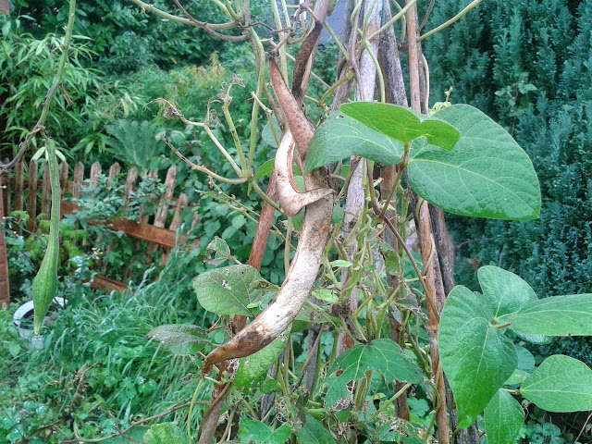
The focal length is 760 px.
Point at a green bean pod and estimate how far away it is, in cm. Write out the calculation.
Pixel: (53, 250)
Edge pixels: (36, 335), (55, 144)
Apparent span = √((55 − 36)² + (335 − 144)²) = 192 px
True span ≈ 16.9 cm
Depth = focal length × true span ÷ apparent span = 760 × 16.9 ÷ 192 = 66.9 cm
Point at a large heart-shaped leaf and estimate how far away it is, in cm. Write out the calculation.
Pixel: (472, 352)
Edge pixels: (464, 288), (470, 425)
Apparent span = √((470 − 464)² + (425 − 288)²) = 137 px
True span ≈ 10.8 cm
Depth = focal length × true span ÷ apparent span = 760 × 10.8 ÷ 137 = 59.9 cm
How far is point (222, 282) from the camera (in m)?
0.680
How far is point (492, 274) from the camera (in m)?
0.654
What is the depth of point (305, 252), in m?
0.577
